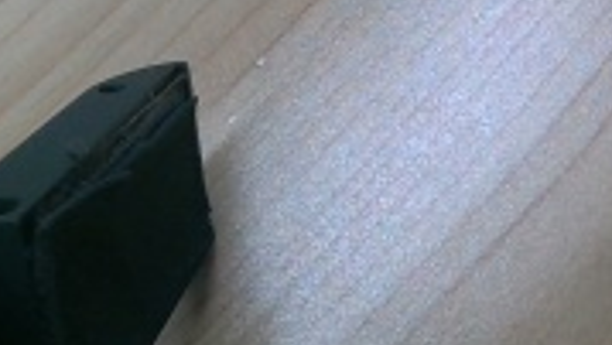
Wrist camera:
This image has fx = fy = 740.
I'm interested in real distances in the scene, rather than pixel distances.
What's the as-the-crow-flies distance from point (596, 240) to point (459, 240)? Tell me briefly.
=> Best guess: 0.7 inches.
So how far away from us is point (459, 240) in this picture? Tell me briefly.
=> It's 3.9 inches away.
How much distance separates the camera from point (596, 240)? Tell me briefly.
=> Depth: 3.8 inches.
